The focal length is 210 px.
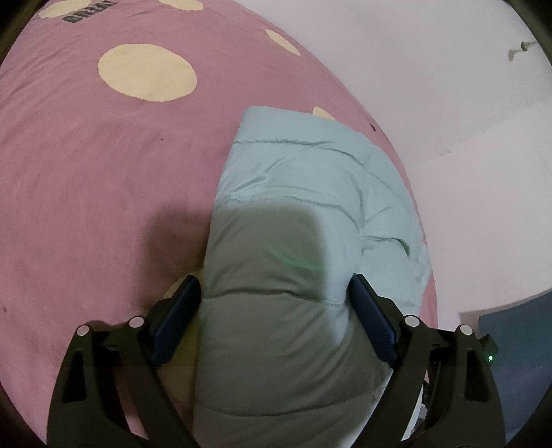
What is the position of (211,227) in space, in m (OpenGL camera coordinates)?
(-0.036, -0.001, -0.120)

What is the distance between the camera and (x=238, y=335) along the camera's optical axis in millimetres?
84

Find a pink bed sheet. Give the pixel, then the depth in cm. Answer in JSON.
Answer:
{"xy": [104, 172], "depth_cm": 8.9}

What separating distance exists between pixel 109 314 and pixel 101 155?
0.287 feet

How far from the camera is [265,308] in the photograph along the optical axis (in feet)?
0.300

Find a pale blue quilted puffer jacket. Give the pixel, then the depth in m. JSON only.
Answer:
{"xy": [304, 193], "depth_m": 0.125}

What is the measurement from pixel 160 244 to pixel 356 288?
4.17 inches

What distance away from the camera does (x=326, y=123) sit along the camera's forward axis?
165mm

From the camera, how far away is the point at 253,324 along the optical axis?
87mm

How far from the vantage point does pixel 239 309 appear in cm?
9.1

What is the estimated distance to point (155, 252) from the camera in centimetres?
9.9

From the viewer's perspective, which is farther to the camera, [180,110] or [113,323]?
[180,110]

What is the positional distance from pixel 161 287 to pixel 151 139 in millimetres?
93

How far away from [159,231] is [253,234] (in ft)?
0.168

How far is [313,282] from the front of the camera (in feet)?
0.334

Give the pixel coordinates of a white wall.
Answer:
[449,86]

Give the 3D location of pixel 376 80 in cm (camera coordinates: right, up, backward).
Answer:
(34.8, 49.7, -54.4)

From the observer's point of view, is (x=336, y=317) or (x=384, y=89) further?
(x=384, y=89)

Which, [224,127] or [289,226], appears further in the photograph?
[224,127]

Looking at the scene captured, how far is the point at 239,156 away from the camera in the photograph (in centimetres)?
14.0
